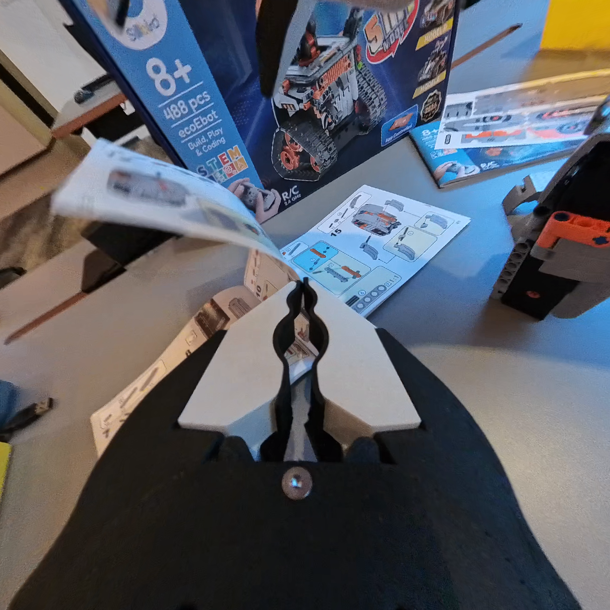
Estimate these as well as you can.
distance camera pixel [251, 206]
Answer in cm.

29.9 cm

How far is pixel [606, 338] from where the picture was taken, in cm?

15.1 cm

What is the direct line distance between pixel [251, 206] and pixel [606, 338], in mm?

313 mm

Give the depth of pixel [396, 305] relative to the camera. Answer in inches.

8.0 in

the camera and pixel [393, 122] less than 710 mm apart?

Yes

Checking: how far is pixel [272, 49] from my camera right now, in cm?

11.8 cm

